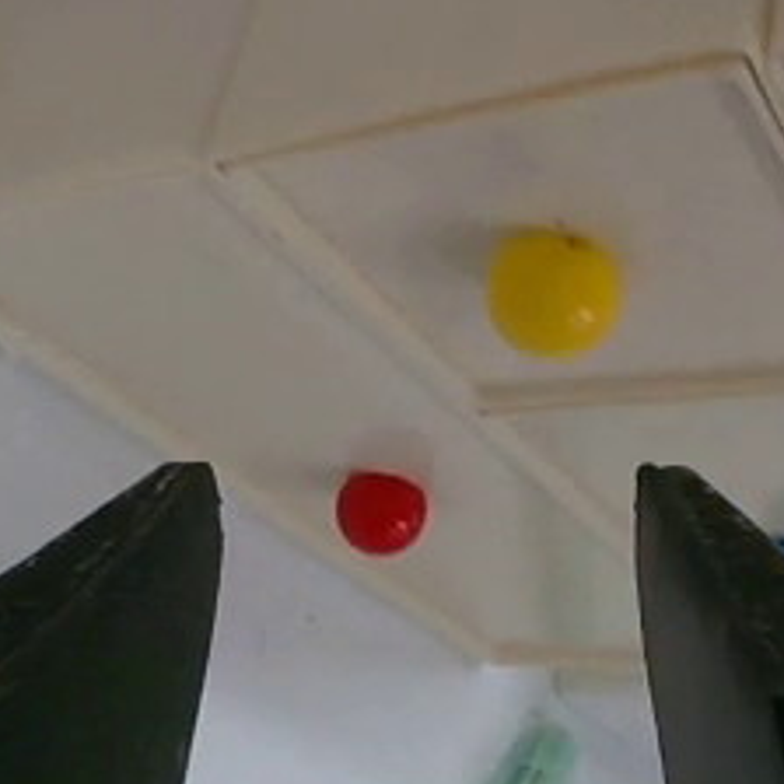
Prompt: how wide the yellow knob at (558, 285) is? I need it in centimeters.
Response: 1.9 centimeters

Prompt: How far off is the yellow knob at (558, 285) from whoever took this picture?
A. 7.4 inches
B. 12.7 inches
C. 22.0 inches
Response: A

